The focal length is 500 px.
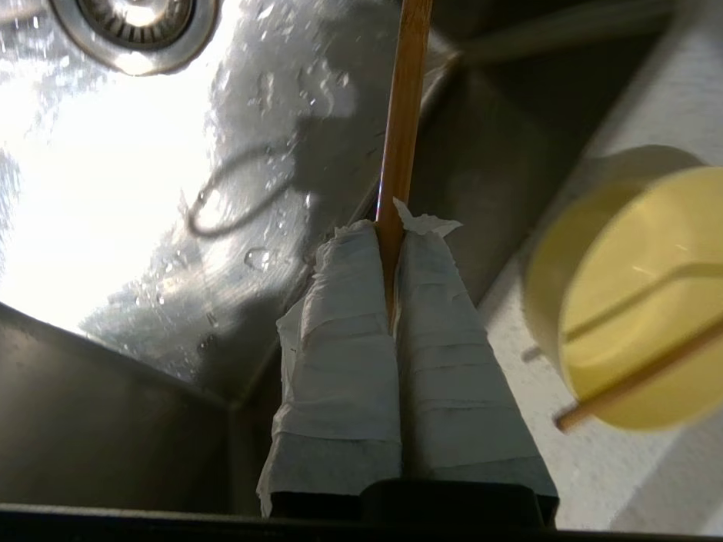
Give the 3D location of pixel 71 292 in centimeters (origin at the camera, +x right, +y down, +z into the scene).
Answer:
(-23.7, 1.8, 39.1)

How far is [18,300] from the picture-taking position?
38.2cm

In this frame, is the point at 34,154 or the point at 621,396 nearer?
the point at 621,396

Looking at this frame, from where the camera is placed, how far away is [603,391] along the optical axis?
221mm

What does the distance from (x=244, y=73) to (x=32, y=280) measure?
236mm

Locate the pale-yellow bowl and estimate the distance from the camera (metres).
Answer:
(671, 297), 0.263 metres

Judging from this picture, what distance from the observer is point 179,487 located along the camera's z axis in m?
0.40

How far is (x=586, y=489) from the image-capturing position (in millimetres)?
303

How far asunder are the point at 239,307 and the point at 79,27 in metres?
0.25

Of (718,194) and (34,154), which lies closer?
(718,194)

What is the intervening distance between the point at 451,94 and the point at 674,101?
0.19 m

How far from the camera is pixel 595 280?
253 mm

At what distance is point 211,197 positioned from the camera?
40.6 cm

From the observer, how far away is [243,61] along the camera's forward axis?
15.14 inches

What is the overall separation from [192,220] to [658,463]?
0.37 meters

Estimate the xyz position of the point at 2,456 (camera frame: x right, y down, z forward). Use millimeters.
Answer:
(-267, 138, 352)

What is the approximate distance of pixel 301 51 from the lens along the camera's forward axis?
39.4 cm
